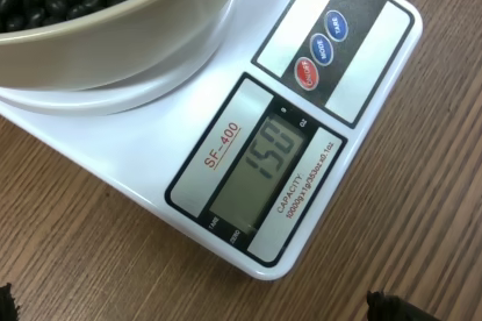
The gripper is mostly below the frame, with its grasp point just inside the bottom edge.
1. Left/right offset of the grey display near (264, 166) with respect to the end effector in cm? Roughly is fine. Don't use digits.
right three centimetres
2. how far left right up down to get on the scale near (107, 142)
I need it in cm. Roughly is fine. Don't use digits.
left four centimetres, then up one centimetre
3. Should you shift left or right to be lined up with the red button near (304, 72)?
right
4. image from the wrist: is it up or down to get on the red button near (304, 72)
up
